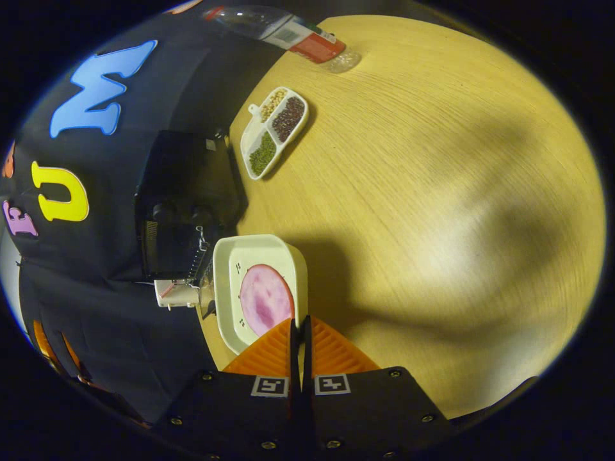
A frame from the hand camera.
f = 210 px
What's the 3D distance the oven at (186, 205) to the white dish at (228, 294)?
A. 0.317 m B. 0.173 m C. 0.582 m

B

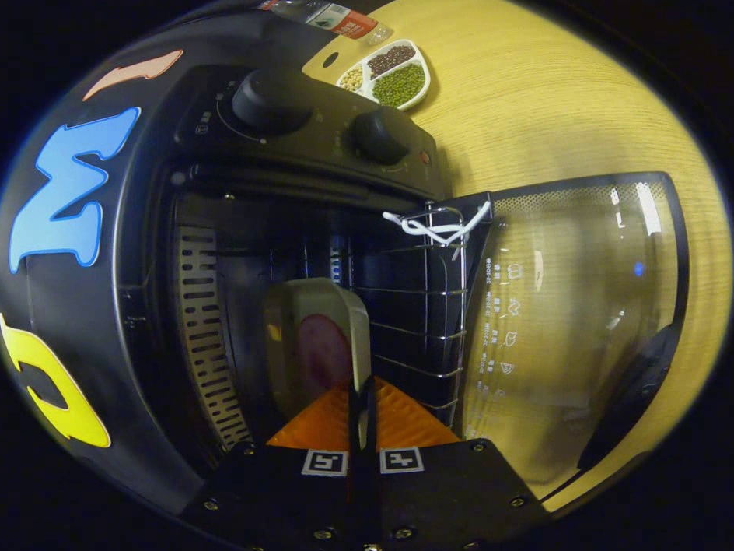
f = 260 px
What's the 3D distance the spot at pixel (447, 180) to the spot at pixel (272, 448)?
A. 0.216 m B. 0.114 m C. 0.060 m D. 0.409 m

A

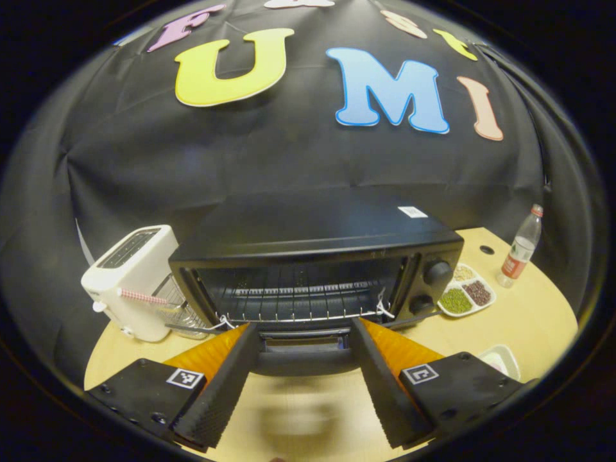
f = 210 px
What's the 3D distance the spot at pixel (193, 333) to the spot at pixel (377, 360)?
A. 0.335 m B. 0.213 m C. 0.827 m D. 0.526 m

A

